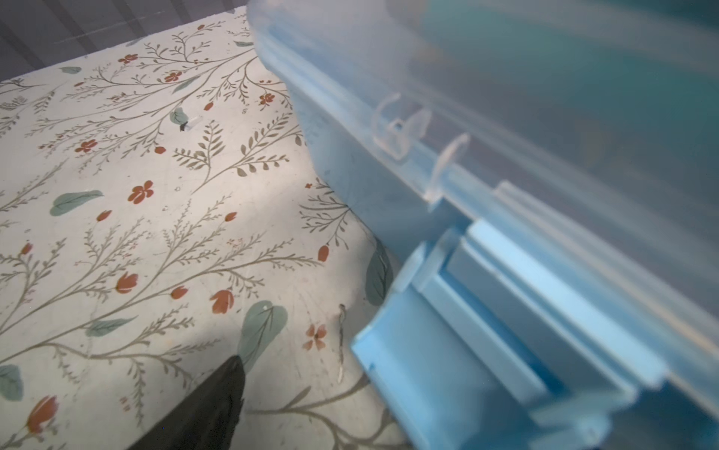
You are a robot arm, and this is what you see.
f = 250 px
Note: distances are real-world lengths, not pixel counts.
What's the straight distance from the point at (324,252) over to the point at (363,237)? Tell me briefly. Just about 2.2 cm.
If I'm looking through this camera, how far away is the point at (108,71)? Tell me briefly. Close to 24.7 cm.
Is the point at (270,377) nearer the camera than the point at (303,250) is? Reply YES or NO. YES
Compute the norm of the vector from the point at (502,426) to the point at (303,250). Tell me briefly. Straight line: 10.1 cm.
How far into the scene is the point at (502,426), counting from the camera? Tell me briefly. 6.3 cm, roughly.
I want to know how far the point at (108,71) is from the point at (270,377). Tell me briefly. That's roughly 32.3 cm.
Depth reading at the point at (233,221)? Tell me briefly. Estimated at 14.5 cm.
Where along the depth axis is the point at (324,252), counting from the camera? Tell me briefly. Close to 13.1 cm.
